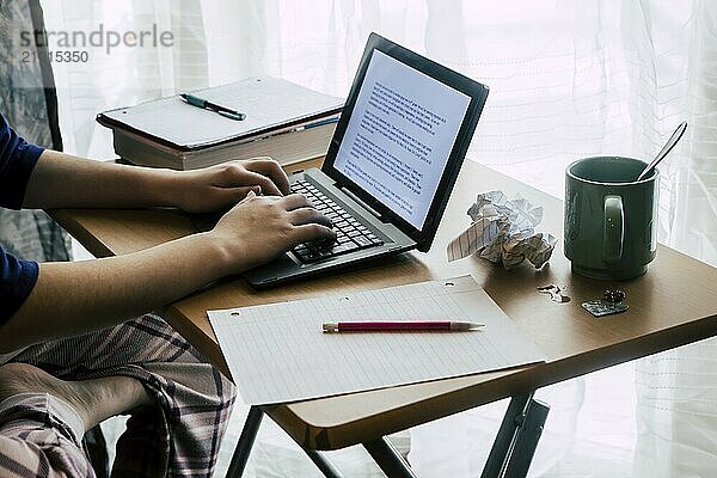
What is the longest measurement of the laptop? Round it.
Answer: 0.3 metres
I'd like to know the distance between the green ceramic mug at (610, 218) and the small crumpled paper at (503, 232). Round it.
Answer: 0.1 metres
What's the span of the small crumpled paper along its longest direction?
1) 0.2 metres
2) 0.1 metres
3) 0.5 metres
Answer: 2
